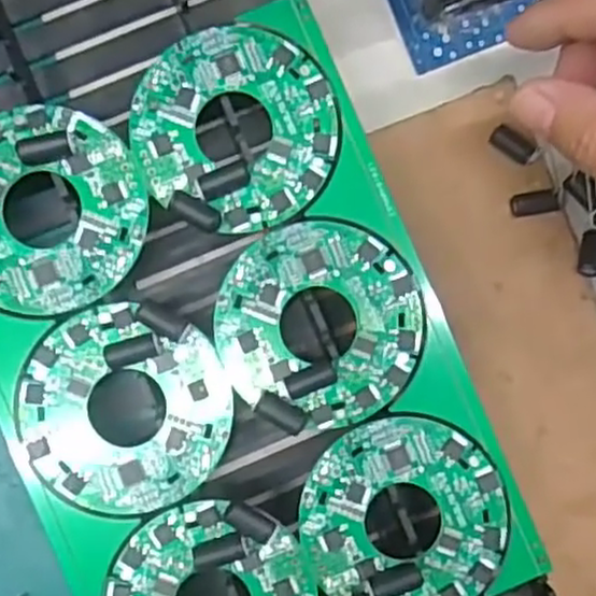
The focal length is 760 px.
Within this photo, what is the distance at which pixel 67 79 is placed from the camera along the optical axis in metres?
0.294

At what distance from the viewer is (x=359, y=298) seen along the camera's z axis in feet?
0.840

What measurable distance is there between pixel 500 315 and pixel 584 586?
109mm

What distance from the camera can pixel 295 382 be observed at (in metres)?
0.248

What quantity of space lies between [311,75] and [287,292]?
0.242 ft

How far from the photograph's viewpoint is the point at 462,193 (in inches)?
11.55

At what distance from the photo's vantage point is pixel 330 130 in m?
0.259

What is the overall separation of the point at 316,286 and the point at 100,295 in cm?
7.2

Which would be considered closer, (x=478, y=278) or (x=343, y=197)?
(x=343, y=197)

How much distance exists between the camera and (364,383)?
254 mm

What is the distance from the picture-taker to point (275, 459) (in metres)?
0.287

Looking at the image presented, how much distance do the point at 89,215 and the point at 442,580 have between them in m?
0.170

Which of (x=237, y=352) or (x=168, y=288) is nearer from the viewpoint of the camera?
(x=237, y=352)

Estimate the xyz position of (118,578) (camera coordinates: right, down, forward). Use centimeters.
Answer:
(-5.9, 9.2, 24.7)

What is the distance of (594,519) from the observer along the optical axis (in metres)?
0.287

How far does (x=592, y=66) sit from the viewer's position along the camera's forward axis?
9.92 inches

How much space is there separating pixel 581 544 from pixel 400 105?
0.184m

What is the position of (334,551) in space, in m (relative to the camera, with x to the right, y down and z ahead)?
(0.012, 0.084, 0.250)

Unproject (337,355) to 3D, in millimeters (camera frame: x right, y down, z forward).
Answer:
(13, 20, 256)

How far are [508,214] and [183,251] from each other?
12.5 cm
